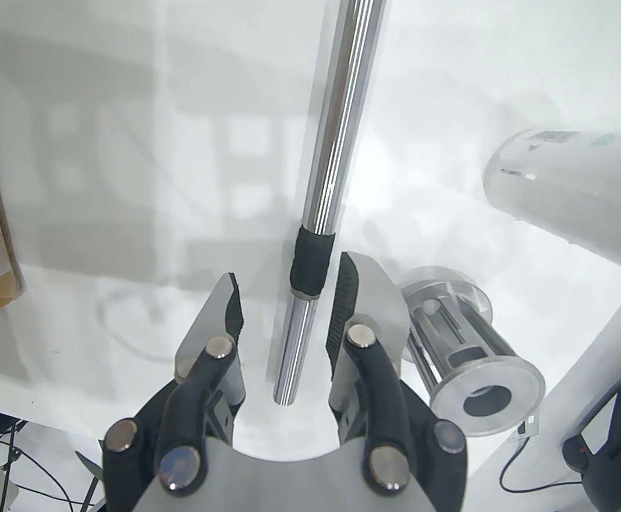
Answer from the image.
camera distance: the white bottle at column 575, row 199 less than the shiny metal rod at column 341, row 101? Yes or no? yes
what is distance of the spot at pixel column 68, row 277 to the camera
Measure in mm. Close to 166 millimeters.
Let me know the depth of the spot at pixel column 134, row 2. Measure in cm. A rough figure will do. I'd estimate 11 centimeters.
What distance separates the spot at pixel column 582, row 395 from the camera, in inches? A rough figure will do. I'd estimate 38 inches.
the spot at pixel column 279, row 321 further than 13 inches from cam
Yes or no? no
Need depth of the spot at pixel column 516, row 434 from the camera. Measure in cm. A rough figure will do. Maybe 93 centimeters.
